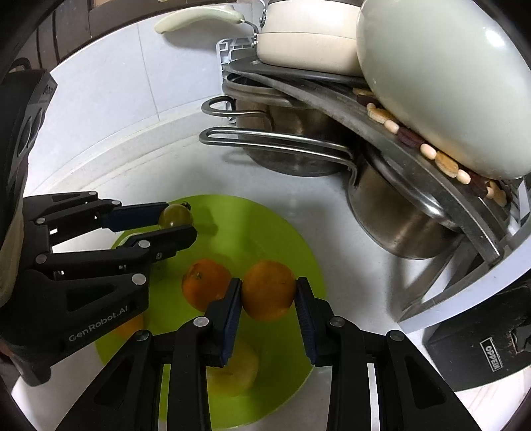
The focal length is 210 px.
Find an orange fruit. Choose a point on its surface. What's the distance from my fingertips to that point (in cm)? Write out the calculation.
Where the fingertips would meet: pixel (270, 284), depth ~ 12.9 cm
Orange fruit: pixel (268, 286), depth ~ 10.2 cm
Forward = object depth - fingertip depth = 10.2 - 12.9 = -2.7 cm
Right of the fingertips ~ -0.1 cm
Down from the fingertips ~ -0.7 cm
Distance = sqrt(forward**2 + right**2 + down**2) = sqrt((-2.7)**2 + (-0.1)**2 + (-0.7)**2) = 2.8 cm
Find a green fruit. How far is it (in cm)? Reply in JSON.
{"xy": [176, 214], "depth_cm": 14.0}
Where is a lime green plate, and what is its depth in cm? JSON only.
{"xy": [238, 231], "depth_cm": 19.7}
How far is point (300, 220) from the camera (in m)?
0.218
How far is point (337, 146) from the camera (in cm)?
18.7
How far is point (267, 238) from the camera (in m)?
0.187
